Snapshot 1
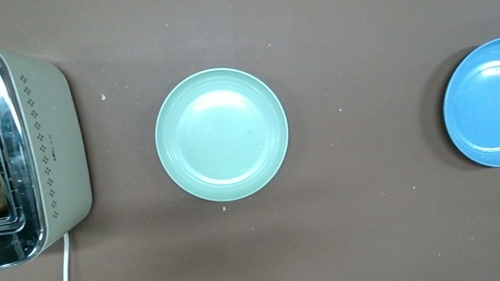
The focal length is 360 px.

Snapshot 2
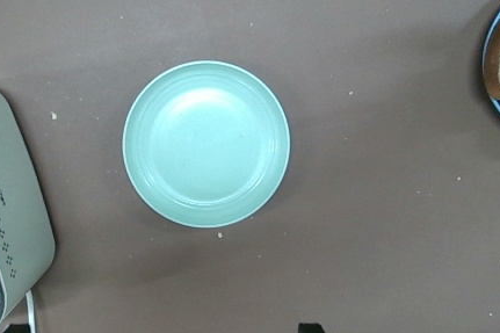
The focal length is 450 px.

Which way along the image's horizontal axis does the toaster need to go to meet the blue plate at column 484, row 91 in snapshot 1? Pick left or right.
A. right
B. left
A
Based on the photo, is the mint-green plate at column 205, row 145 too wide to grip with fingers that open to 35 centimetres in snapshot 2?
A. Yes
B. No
B
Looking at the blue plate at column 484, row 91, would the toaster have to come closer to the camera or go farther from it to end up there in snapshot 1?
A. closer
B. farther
B
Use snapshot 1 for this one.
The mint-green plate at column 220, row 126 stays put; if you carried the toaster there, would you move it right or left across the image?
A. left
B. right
B
